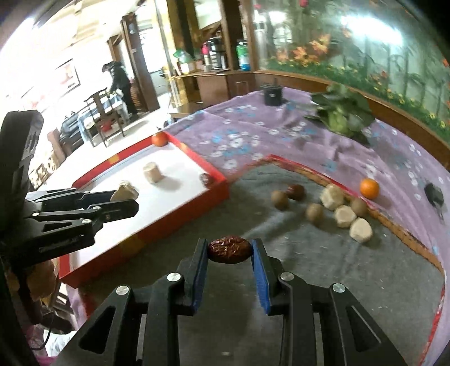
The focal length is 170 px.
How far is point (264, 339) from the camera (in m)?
0.113
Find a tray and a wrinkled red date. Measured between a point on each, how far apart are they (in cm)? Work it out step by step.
Tray: at (141, 242), depth ≈ 17.7 cm
Wrinkled red date: at (229, 249), depth ≈ 10.4 cm
Difference across the image ≈ 10.1 cm
Depth difference = 17.7 − 10.4 = 7.3 cm
Straight-line distance = √(difference across the image² + depth difference²) = √(10.1² + 7.3²) = 12.5 cm
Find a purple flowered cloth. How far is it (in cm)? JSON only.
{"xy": [247, 135], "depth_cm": 34.1}
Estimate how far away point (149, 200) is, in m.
0.238
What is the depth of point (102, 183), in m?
0.293
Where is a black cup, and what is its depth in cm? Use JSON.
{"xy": [272, 94], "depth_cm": 42.6}
